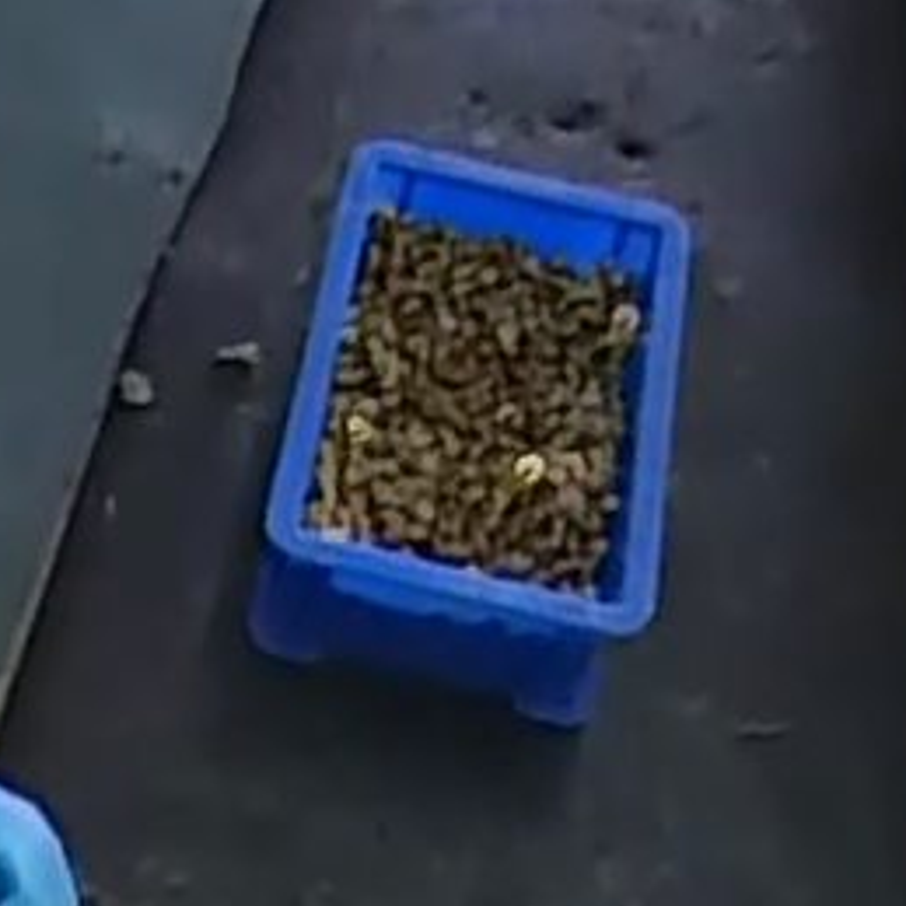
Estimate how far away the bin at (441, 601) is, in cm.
65.4
